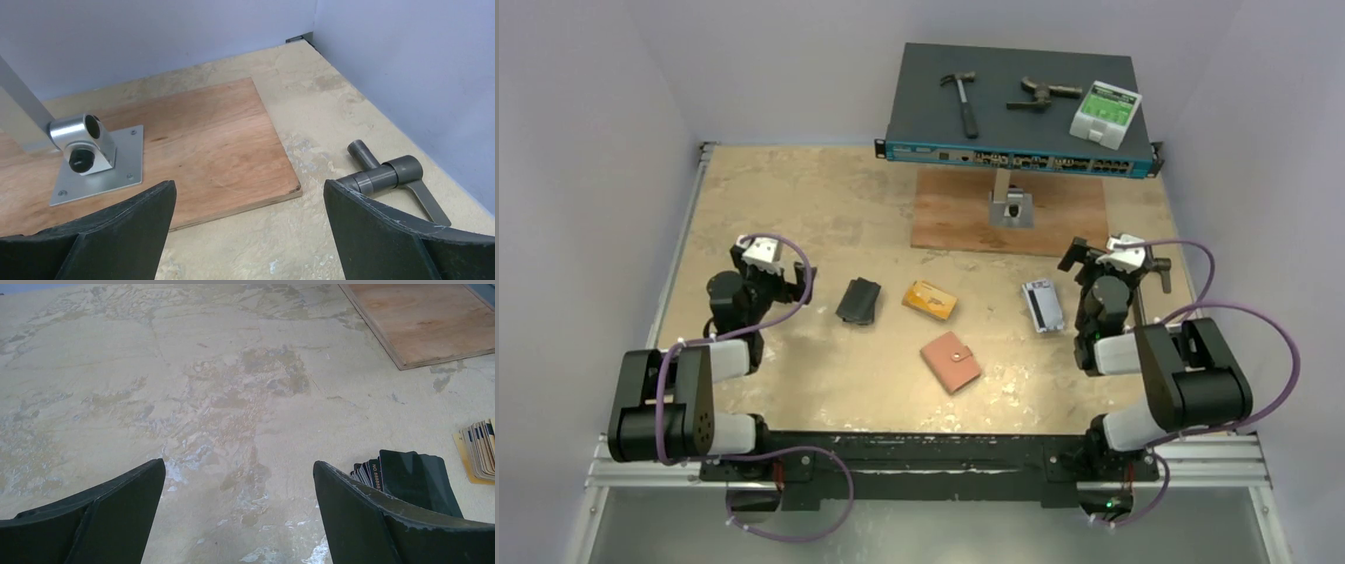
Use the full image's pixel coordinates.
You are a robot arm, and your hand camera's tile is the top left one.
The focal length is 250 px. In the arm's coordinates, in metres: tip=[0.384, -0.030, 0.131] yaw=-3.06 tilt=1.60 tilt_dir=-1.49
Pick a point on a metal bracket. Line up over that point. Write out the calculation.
Metal bracket: at (87, 149)
Going straight down, the gripper lands at: (263, 263)
Gap right in the picture ≈ -0.179 m
Gap up in the picture ≈ 0.100 m
Picture right, in the arm's axes = (cos(yaw), sin(yaw)) = (cos(-3.06), sin(-3.06)) = (-0.997, -0.082)
Picture up, in the arm's axes = (-sin(yaw), cos(yaw)) = (0.082, -0.997)
Move = gap right × picture right + gap up × picture up = -0.179 × (-0.997, -0.082) + 0.100 × (0.082, -0.997) = (0.187, -0.085) m
Target = tip + move = (0.384, -0.030) + (0.187, -0.085) = (0.571, -0.115) m
Length of the move = √(0.187² + (-0.085)²) = 0.205 m
Lined up before moving (within 0.02 m)? 0.205 ≥ 0.02, so no
